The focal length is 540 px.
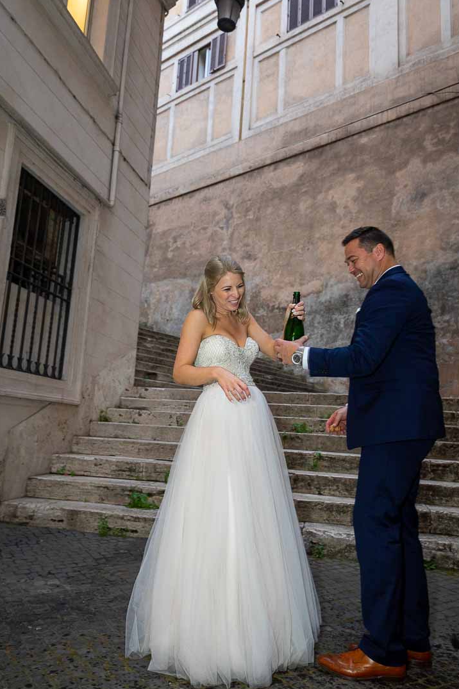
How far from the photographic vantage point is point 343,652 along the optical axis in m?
2.54

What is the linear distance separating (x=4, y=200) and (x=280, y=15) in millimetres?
12576

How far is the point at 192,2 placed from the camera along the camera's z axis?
16528 mm

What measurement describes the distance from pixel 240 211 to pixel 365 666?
12.6m

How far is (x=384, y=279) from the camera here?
259 centimetres

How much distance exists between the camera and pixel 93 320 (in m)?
6.60

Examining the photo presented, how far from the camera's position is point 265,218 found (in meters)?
13.4

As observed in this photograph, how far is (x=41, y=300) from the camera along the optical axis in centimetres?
590

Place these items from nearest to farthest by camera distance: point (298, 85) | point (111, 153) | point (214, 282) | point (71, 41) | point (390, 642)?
point (390, 642), point (214, 282), point (71, 41), point (111, 153), point (298, 85)

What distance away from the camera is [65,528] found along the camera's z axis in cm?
494

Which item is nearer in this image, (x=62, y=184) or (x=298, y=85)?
(x=62, y=184)

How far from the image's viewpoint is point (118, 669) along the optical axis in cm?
236

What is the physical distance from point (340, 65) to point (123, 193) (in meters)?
8.33

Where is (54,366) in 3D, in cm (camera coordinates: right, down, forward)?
(-196, 25, 606)

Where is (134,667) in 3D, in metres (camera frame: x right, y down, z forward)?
(-0.42, 1.42, 2.39)

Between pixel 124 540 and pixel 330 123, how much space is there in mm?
11140

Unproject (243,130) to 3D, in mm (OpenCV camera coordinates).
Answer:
(371, -5772, 14458)

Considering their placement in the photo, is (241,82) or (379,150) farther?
(241,82)

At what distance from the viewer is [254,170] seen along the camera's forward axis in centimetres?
1393

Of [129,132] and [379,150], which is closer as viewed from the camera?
[129,132]

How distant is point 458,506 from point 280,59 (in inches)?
512

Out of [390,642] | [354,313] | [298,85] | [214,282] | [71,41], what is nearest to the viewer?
[390,642]

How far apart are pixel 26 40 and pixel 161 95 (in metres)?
13.1
